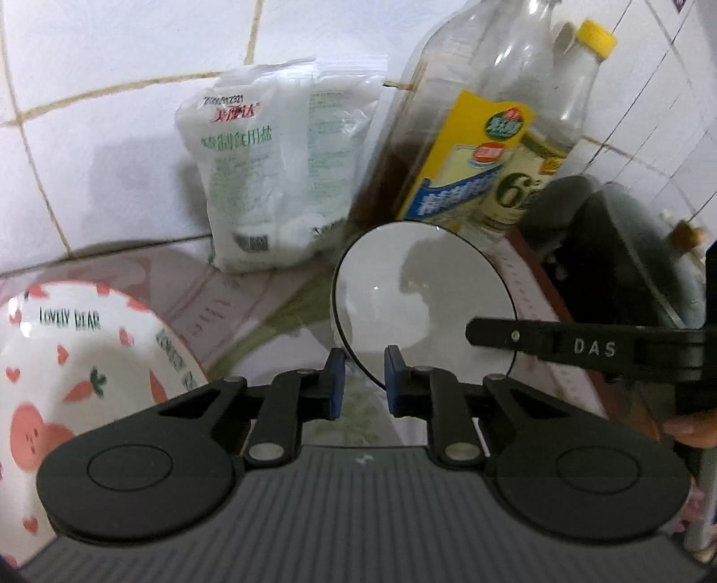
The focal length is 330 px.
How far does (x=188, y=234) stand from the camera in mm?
241

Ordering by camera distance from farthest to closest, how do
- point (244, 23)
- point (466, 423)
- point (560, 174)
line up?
1. point (560, 174)
2. point (244, 23)
3. point (466, 423)

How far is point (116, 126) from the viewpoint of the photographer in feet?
0.471

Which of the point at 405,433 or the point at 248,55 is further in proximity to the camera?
the point at 405,433

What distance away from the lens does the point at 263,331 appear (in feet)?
0.711

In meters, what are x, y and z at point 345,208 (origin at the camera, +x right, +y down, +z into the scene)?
(-0.012, -0.048, 0.231)

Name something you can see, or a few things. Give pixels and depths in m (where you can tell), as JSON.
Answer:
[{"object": "dark pot", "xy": [628, 250], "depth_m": 0.260}, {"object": "carrot-and-heart printed plate", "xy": [67, 372]}, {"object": "plain white bowl", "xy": [421, 291], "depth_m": 0.224}]

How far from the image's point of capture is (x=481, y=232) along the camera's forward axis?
309 millimetres

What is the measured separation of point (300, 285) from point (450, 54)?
7.47 inches

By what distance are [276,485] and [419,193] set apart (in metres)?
0.202

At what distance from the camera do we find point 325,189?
0.689ft

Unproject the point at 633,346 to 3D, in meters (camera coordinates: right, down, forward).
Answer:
(0.110, 0.028, 0.100)

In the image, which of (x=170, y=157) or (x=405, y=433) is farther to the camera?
(x=405, y=433)

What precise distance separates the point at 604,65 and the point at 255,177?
0.360 meters

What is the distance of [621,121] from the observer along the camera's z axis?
31.9 centimetres

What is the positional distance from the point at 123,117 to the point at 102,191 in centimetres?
6.0

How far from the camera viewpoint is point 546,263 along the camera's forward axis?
0.401 m

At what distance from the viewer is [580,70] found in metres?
0.183
